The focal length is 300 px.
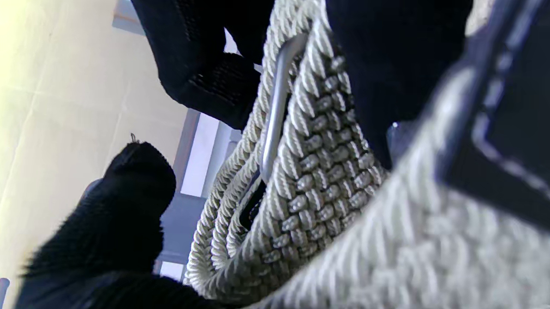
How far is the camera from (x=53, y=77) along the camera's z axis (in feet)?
1.226

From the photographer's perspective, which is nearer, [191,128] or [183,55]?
[183,55]

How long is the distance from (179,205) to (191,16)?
324 mm

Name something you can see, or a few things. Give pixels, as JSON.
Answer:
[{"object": "metal buckle prong", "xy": [275, 102]}, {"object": "woven coil", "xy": [295, 195]}]

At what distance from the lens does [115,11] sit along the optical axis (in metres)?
0.396

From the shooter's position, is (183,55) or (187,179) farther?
(187,179)

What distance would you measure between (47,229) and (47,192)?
0.139 feet

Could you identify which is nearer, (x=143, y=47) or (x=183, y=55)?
(x=183, y=55)

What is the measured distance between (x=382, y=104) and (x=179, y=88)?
72mm

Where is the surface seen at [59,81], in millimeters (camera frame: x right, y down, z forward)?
(-262, -89, 374)

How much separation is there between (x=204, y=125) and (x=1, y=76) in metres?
0.240

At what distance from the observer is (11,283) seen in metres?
0.339

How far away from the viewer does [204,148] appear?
0.394 m

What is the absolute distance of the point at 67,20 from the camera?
0.385m

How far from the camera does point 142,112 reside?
1.266 ft

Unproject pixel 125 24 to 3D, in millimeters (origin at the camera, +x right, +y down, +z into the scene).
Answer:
(-192, -167, 396)

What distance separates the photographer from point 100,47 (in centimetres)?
38.7

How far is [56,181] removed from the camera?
0.360 metres
